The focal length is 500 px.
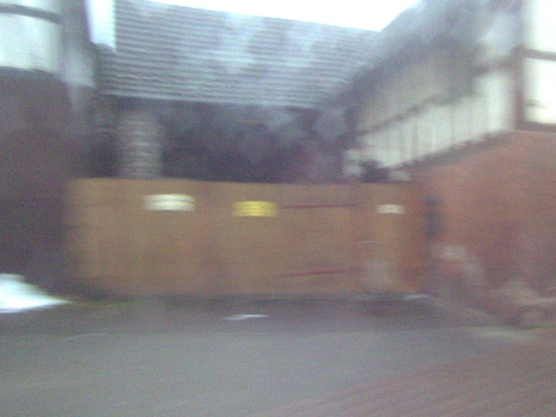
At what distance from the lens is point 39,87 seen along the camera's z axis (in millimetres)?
7916

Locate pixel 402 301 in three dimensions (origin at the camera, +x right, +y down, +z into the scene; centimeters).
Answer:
(220, 158, 860)

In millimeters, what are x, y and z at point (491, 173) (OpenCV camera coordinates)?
(3151, -501, 7172)

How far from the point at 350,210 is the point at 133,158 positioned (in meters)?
6.33

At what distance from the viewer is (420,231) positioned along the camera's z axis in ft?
30.2

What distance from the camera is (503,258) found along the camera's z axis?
692 centimetres

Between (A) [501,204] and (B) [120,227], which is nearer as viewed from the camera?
(A) [501,204]

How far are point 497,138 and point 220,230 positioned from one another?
4.61m

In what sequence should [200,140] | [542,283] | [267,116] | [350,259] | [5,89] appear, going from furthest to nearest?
[200,140] > [267,116] > [350,259] > [5,89] > [542,283]

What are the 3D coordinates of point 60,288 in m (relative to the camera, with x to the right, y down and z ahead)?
(-3.36, 1.21, 8.00)

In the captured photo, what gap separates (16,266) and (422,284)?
22.3 feet

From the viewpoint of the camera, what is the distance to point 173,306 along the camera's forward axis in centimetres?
787

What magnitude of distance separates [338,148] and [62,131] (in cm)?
828

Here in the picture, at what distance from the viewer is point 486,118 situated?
750 centimetres

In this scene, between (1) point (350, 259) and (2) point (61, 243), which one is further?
(1) point (350, 259)

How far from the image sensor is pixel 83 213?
8.09 m

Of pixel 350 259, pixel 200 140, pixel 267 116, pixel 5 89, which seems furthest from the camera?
pixel 200 140

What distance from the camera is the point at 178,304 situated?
8049mm

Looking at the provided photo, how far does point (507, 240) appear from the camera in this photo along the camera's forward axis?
22.5 feet

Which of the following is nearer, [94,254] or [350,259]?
[94,254]

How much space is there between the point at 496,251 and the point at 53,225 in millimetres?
6688

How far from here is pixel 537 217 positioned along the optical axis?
21.9 ft

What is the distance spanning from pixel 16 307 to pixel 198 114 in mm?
7264
